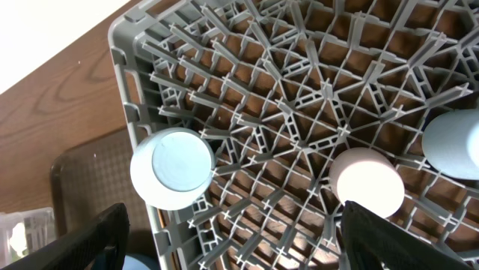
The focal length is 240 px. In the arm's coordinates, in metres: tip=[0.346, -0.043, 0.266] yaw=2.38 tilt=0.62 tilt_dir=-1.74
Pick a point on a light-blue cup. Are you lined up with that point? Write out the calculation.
Light-blue cup: pixel (451, 132)
Where the gripper would land if lowered vertically: (308, 172)
Error right in the image ≈ 0.140 m
Error up in the image ≈ 0.048 m
Image right, in the arm's axes = (cos(yaw), sin(yaw)) = (cos(2.38), sin(2.38)) = (-0.724, 0.690)
Image up, in the arm's axes = (-sin(yaw), cos(yaw)) = (-0.690, -0.724)
Move = error right · image right + error up · image up = 0.140 · (-0.724, 0.690) + 0.048 · (-0.690, -0.724) = (-0.134, 0.062) m
Goal = tip + move = (0.346, -0.043) + (-0.134, 0.062) = (0.212, 0.019) m
Length of the move = √((-0.134)² + 0.062²) = 0.148 m
Lined up (within 0.02 m)? 0.148 ≥ 0.02, so no
